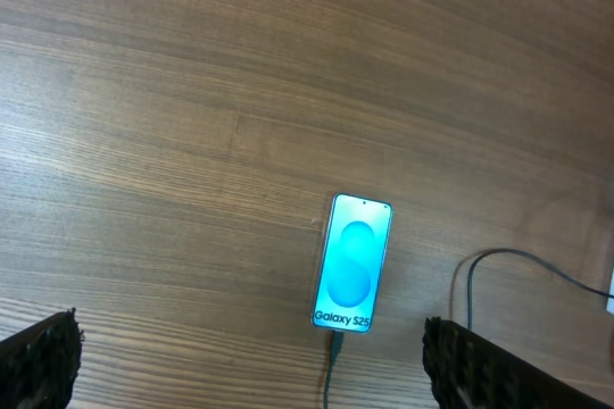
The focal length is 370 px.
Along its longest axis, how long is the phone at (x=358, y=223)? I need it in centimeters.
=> Approx. 14.5 centimetres.
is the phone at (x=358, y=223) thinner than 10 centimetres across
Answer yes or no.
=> Yes.
